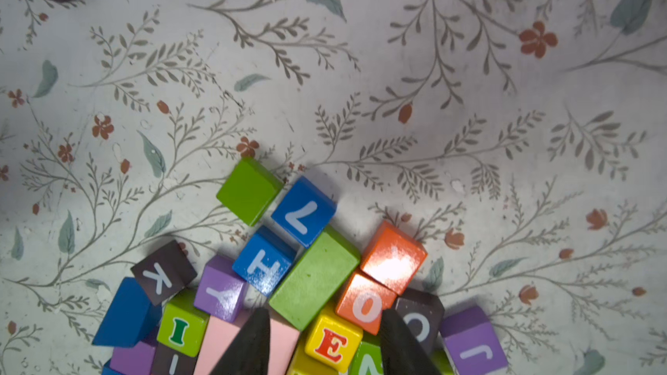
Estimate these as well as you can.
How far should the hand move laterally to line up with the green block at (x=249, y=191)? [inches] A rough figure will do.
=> 2 in to the left to line up with the green block at (x=249, y=191).
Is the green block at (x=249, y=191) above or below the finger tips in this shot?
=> The green block at (x=249, y=191) appears above the finger tips in the shot.
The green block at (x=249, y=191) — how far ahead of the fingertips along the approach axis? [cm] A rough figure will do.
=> Something like 8 cm.
